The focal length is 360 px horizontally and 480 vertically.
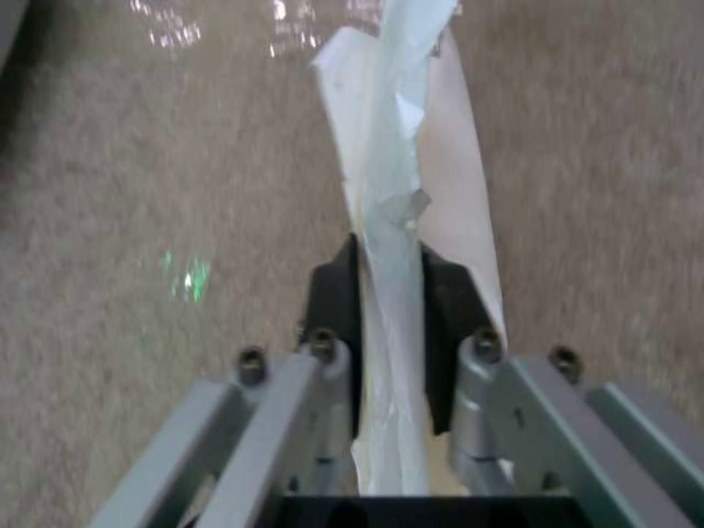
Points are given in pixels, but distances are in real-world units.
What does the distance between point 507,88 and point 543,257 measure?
0.077 m

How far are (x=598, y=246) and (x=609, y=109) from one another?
62 millimetres

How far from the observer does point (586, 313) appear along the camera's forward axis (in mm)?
160

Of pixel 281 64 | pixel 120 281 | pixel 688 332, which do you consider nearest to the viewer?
pixel 688 332

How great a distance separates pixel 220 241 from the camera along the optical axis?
0.190m

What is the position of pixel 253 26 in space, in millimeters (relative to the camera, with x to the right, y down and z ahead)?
(-64, -117, 232)

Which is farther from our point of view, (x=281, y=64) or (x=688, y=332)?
(x=281, y=64)

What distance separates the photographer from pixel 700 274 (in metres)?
0.159

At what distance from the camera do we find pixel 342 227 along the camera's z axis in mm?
184

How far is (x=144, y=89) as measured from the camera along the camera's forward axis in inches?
8.95

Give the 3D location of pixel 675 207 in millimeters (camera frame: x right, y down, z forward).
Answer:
(154, -21, 169)

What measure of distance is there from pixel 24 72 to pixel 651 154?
38.6cm

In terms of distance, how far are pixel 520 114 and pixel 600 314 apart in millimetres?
87

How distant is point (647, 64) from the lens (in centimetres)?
19.3

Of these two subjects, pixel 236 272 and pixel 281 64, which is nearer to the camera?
pixel 236 272

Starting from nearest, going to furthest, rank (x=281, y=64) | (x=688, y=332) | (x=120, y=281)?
(x=688, y=332), (x=120, y=281), (x=281, y=64)

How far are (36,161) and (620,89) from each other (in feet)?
1.127

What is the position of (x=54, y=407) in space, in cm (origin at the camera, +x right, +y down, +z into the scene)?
(-14.6, 5.2, 17.5)

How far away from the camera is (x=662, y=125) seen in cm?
18.2

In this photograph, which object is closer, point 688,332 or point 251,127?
point 688,332

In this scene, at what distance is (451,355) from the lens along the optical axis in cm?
8.6

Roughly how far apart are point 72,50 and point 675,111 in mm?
368

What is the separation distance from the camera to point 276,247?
0.606 ft
